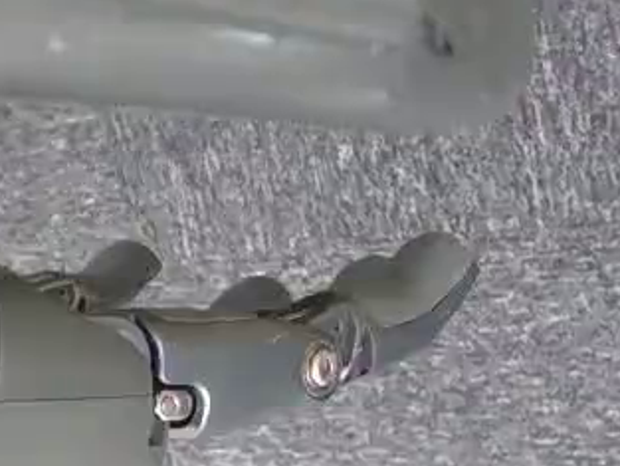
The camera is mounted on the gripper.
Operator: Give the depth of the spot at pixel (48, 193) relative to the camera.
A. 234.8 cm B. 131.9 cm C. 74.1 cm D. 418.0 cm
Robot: C
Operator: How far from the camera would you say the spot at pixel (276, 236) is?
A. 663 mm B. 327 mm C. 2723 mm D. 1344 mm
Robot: A
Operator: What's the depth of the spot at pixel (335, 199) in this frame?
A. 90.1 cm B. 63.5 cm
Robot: B
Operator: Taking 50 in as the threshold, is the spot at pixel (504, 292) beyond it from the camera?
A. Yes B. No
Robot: B
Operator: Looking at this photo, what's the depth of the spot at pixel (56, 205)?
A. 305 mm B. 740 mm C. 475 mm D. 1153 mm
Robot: B
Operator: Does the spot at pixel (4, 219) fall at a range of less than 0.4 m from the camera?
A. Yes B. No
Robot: B
